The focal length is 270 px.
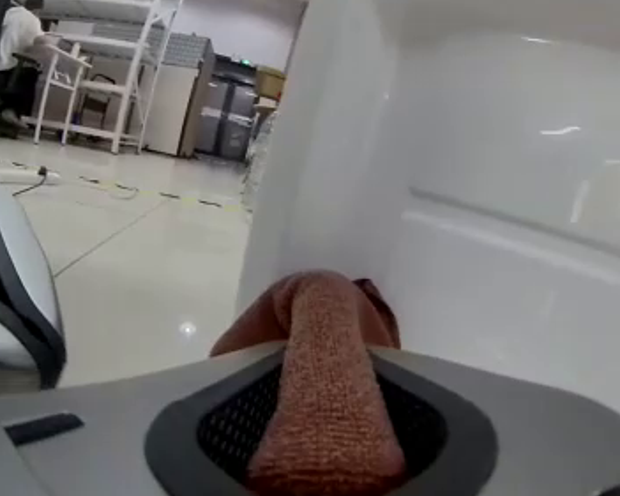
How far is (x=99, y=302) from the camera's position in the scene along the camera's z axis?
0.962 ft

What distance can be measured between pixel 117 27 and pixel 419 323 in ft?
10.657

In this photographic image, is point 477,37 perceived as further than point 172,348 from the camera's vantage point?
No

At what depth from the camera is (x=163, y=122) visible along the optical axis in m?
2.463

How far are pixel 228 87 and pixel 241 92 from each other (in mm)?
190

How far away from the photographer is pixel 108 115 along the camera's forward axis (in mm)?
1973

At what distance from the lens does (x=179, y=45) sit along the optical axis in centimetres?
218.7

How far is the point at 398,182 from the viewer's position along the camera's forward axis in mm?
144

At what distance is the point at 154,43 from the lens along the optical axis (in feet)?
6.458

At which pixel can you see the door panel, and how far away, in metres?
(553, 156), 0.098 metres

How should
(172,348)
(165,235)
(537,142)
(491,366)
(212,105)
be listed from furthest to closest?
1. (212,105)
2. (165,235)
3. (172,348)
4. (491,366)
5. (537,142)

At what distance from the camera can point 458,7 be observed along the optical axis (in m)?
0.103

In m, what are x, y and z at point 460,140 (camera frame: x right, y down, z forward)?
(0.081, -0.056, 0.123)

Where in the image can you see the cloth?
[324, 396]

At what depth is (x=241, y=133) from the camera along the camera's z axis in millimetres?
3503

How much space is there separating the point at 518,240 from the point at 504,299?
31mm

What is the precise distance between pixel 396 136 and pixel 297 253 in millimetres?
91

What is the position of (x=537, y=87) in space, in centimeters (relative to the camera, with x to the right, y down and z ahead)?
(11.9, -7.9, 9.5)
